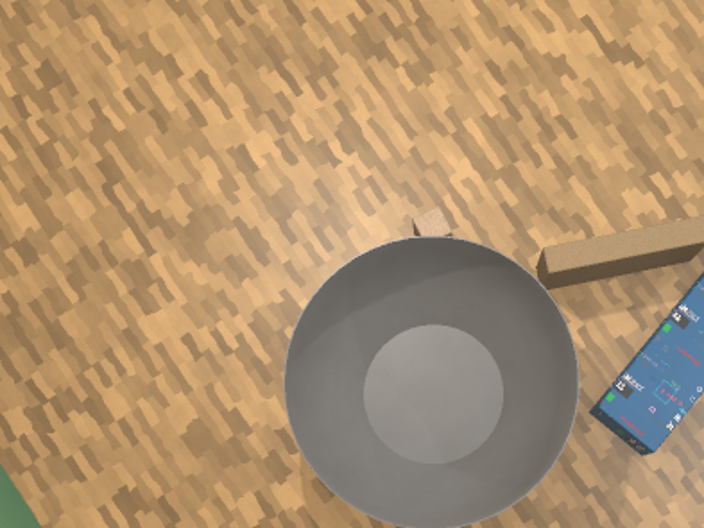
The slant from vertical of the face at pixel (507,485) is 22 deg.
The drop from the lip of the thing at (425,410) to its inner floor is 5.0 inches.
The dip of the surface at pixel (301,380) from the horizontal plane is 72 deg.
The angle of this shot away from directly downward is 12 deg.
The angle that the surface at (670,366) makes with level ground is 0 deg.
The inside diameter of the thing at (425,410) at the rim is 9.6 inches.
